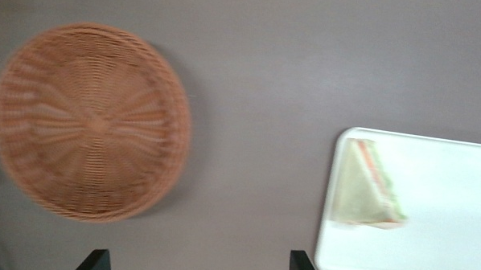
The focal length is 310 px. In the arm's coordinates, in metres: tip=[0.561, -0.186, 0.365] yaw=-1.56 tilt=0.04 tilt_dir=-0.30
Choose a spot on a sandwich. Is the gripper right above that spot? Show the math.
Sandwich: at (372, 186)
Spot straight below the gripper: (214, 159)
Gap right in the image ~ 0.238 m
Gap up in the image ~ -0.034 m
Image right, in the arm's axes = (cos(yaw), sin(yaw)) = (cos(-1.56), sin(-1.56)) = (0.011, -1.000)
Image up, in the arm's axes = (-sin(yaw), cos(yaw)) = (1.000, 0.011)
Move = gap right * image right + gap up * image up = 0.238 * (0.011, -1.000) + (-0.034) * (1.000, 0.011) = (-0.031, -0.238) m
New position = tip + move = (0.561, -0.186) + (-0.031, -0.238) = (0.530, -0.424) m
Distance to move = sqrt((-0.031)**2 + (-0.238)**2) = 0.240 m
Lined up (within 0.02 m)? 0.240 >= 0.02, so no
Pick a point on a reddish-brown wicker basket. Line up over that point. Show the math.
Reddish-brown wicker basket: at (90, 123)
Spot straight below the gripper: (214, 159)
Gap right in the image ~ -0.199 m
Gap up in the image ~ 0.062 m
Image right, in the arm's axes = (cos(yaw), sin(yaw)) = (cos(-1.56), sin(-1.56)) = (0.011, -1.000)
Image up, in the arm's axes = (-sin(yaw), cos(yaw)) = (1.000, 0.011)
Move = gap right * image right + gap up * image up = -0.199 * (0.011, -1.000) + 0.062 * (1.000, 0.011) = (0.060, 0.200) m
New position = tip + move = (0.561, -0.186) + (0.060, 0.200) = (0.621, 0.014) m
Distance to move = sqrt(0.060**2 + 0.200**2) = 0.209 m
Already lined up (within 0.02 m)? 0.209 >= 0.02, so no
